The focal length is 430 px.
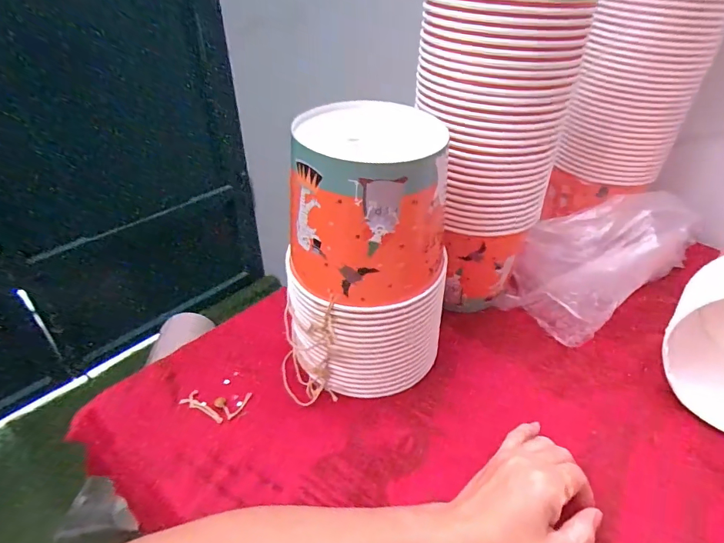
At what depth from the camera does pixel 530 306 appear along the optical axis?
54.2 centimetres

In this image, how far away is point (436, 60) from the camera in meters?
0.45

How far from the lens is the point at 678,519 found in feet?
1.17

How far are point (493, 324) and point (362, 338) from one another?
0.657ft

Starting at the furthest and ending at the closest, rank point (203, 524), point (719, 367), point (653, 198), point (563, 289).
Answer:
1. point (653, 198)
2. point (563, 289)
3. point (719, 367)
4. point (203, 524)

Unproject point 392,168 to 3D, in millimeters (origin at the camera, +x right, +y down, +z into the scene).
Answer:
(24, -78, 328)

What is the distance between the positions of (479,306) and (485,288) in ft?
0.09

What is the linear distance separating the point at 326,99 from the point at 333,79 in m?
0.03

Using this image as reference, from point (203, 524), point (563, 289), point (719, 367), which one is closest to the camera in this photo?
point (203, 524)

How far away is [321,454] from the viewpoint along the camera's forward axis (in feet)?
1.35

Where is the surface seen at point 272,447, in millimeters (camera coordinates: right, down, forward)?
(-84, 168, 420)

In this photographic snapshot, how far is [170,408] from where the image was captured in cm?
44.9

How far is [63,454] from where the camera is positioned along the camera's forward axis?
1.134 feet

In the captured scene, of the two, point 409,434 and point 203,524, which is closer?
point 203,524

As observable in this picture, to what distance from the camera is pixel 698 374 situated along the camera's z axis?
16.42 inches

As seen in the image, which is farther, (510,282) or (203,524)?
(510,282)

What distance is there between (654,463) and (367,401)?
0.29 meters

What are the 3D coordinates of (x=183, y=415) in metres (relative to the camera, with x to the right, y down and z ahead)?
(-0.176, 0.144, 0.445)

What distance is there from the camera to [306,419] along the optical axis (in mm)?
443

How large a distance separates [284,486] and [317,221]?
0.24m

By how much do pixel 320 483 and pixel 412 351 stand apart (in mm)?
152

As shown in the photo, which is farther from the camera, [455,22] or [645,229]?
[645,229]

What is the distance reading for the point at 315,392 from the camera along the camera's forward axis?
1.499 ft
